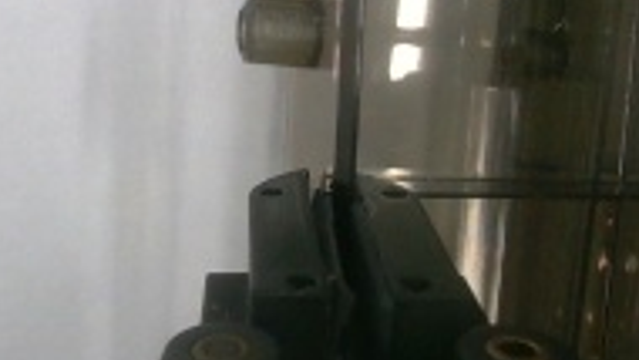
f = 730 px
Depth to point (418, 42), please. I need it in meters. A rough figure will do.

0.17

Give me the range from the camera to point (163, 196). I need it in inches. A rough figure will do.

6

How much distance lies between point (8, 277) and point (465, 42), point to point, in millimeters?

113

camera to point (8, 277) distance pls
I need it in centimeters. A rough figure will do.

15

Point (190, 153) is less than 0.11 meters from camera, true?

nope

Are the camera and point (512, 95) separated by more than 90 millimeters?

yep

